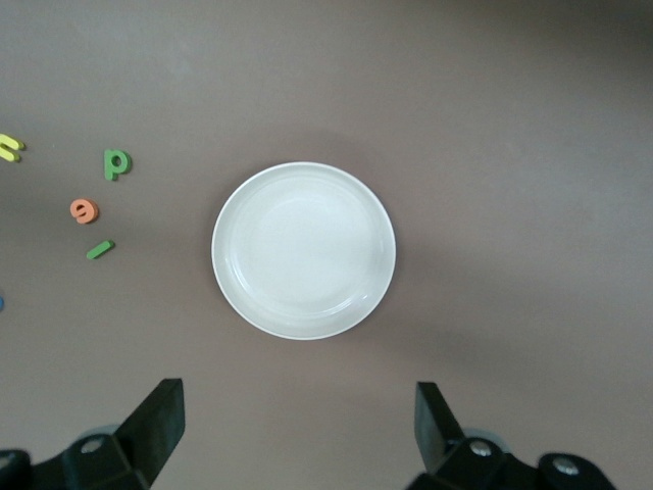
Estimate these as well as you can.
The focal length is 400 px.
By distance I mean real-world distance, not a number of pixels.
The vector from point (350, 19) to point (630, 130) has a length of 32.5 centimetres.
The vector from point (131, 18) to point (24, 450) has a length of 53.4 centimetres.
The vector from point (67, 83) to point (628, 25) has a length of 58.0 centimetres.
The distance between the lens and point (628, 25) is 40.3 centimetres.
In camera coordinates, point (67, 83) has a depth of 40.4 centimetres.
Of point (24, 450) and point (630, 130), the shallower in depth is point (630, 130).
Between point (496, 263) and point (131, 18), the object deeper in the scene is point (496, 263).
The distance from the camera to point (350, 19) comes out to 39.7 centimetres.
